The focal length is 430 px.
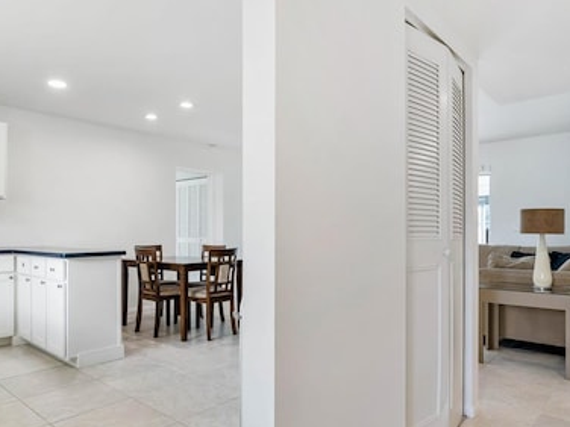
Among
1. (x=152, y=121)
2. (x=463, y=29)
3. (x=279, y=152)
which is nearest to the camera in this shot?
(x=279, y=152)

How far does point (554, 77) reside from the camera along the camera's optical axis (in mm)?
3202

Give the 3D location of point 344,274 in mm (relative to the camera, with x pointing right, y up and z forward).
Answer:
(212, -222, 1550)

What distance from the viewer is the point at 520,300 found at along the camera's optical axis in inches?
142

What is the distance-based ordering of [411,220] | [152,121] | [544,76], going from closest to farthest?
[411,220] < [544,76] < [152,121]

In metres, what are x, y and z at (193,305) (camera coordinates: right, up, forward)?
(-1.23, -1.23, 5.71)

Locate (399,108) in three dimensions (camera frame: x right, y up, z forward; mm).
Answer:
(496, 457, 1914)

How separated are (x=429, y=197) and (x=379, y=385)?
3.09 feet

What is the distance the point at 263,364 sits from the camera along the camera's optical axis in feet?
4.28

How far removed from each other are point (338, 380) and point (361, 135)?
0.90m

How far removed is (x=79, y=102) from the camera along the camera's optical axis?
4.45m

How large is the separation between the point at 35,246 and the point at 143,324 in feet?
4.90

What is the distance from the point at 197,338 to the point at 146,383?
1281 mm

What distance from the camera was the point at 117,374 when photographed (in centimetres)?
327

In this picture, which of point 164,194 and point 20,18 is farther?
point 164,194

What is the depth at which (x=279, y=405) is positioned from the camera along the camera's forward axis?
4.22 feet

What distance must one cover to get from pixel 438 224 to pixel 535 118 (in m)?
4.06

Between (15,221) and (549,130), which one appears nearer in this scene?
(15,221)

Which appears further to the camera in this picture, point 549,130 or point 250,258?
point 549,130

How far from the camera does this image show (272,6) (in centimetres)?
130

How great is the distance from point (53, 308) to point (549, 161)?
648cm

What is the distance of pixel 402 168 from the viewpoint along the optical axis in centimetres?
192

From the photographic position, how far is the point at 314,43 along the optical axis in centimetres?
145
